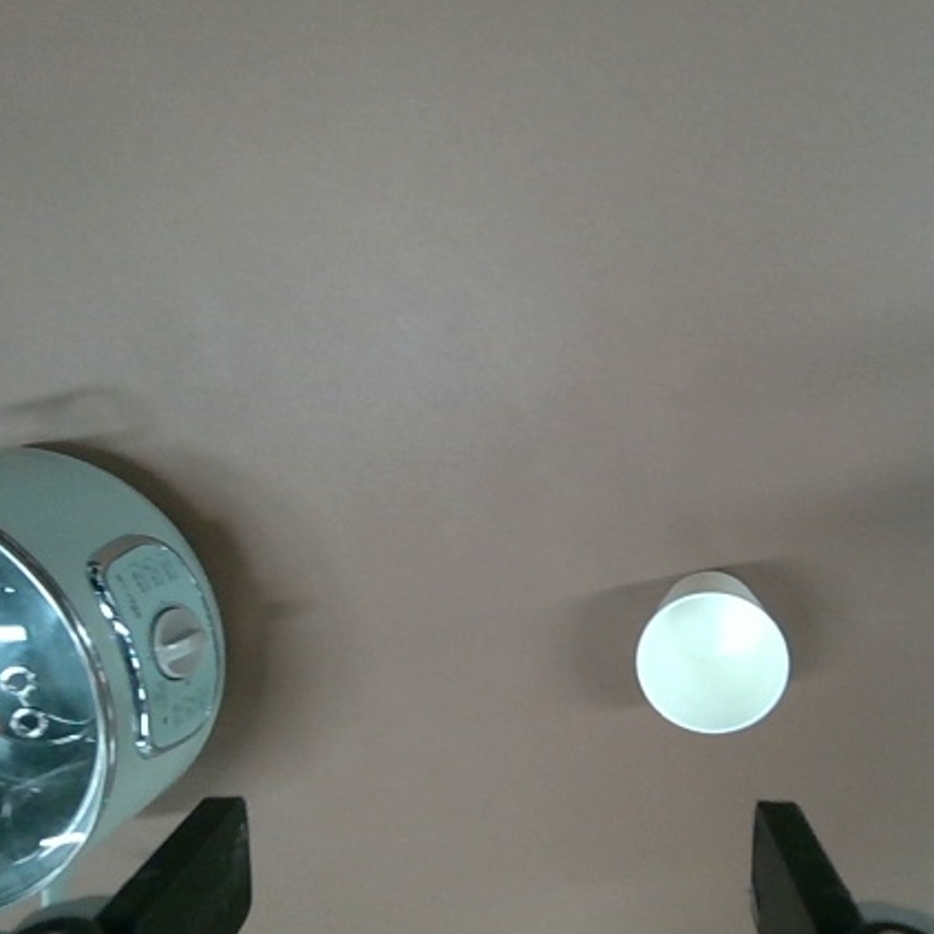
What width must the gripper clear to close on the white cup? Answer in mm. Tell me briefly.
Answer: My estimate is 79 mm.
